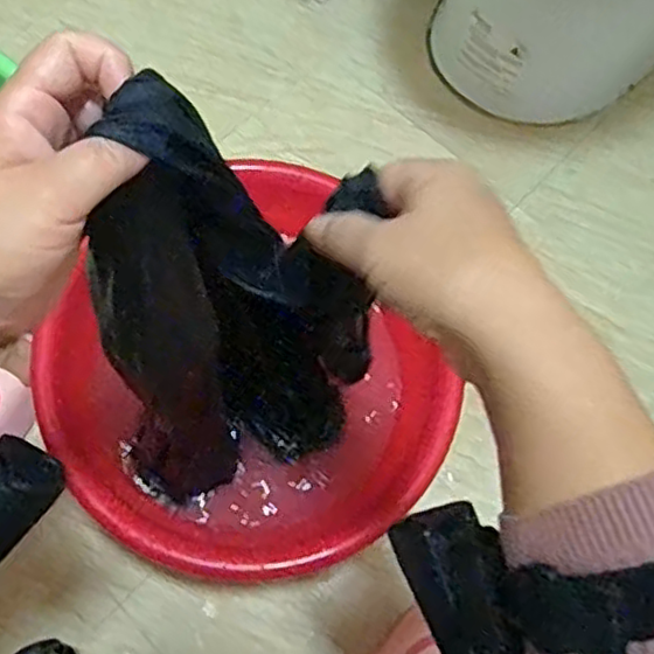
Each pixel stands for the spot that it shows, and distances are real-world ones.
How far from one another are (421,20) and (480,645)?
2.662 feet

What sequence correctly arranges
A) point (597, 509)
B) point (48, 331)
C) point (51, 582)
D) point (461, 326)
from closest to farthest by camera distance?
point (597, 509)
point (461, 326)
point (48, 331)
point (51, 582)

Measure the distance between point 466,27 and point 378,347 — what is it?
0.388 meters

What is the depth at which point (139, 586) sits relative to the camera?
2.289 ft

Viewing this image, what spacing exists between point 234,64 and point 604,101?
17.37 inches

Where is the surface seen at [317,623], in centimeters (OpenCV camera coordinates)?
(-1.3, 27.1, 70.8)

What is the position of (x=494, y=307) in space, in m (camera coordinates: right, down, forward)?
(0.059, -0.008, 0.279)

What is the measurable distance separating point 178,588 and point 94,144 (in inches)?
20.53

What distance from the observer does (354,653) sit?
0.701 m

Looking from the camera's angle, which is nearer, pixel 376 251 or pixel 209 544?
pixel 376 251

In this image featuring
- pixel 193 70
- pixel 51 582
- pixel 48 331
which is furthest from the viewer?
pixel 193 70

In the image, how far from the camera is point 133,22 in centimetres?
87.8

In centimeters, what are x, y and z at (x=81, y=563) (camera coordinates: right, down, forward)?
(-23.8, 22.5, 70.7)

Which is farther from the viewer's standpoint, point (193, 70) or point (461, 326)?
point (193, 70)

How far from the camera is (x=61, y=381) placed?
0.631 m

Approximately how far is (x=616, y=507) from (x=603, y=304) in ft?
2.085

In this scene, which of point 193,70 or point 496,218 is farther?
point 193,70

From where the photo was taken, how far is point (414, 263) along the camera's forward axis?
299mm

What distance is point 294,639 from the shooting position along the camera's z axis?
0.698 metres

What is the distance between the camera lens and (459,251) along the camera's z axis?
29.3 centimetres

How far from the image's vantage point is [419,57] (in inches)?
35.53

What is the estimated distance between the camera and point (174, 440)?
2.217 ft

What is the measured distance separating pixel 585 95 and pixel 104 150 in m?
0.725
